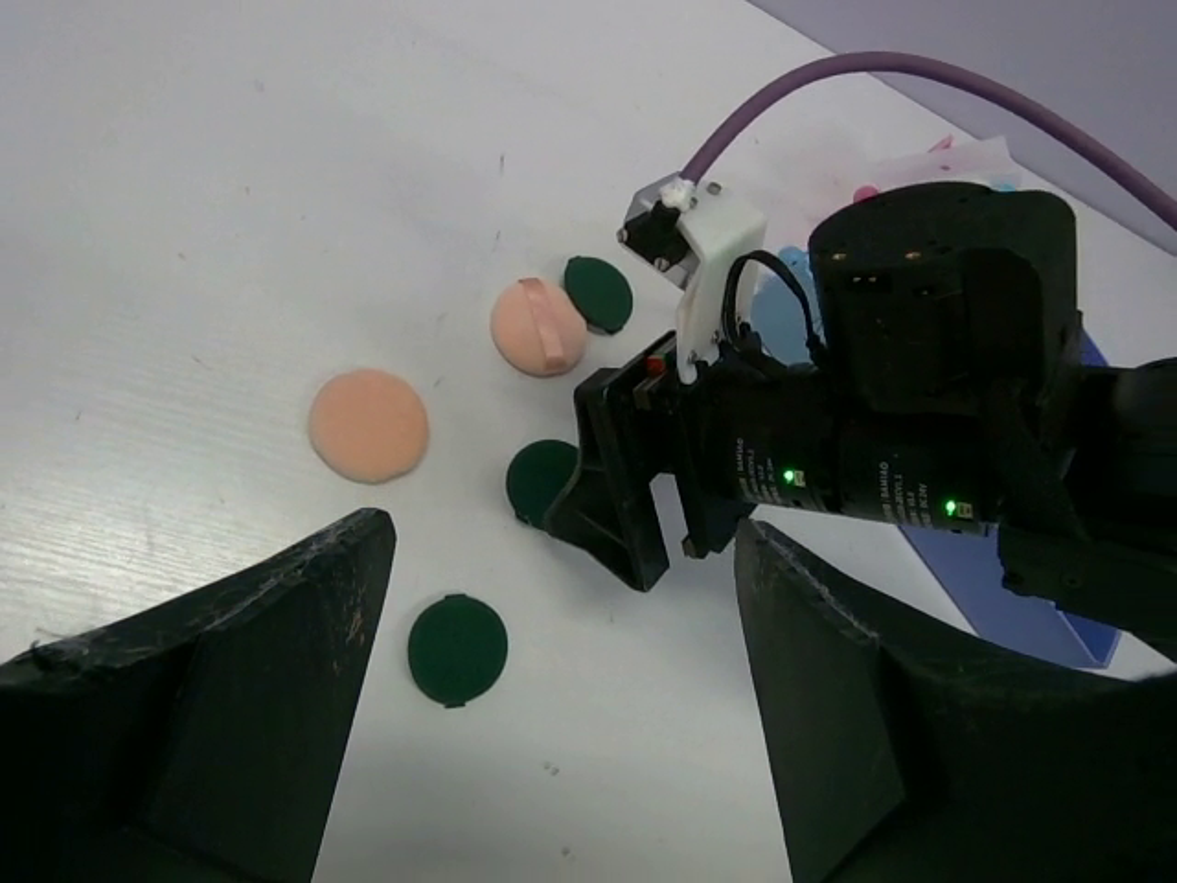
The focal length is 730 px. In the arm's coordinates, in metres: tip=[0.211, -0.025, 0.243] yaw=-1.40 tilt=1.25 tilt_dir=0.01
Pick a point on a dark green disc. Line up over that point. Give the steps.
Dark green disc: at (541, 468)
Spot straight below the gripper: (366, 621)
Error right in the image ≈ 0.085 m
Error up in the image ≈ 0.088 m
Image right, in the arm's axes = (cos(yaw), sin(yaw)) = (cos(-1.40), sin(-1.40)) = (0.170, -0.985)
Image up, in the arm's axes = (-sin(yaw), cos(yaw)) = (0.985, 0.170)
Move = error right × image right + error up × image up = 0.085 × (0.170, -0.985) + 0.088 × (0.985, 0.170) = (0.101, -0.069) m
Target = tip + move = (0.211, -0.025) + (0.101, -0.069) = (0.312, -0.094) m
Distance to move = √(0.101² + (-0.069)²) = 0.122 m
Lined up before the move (within 0.02 m)? 0.122 ≥ 0.02, so no
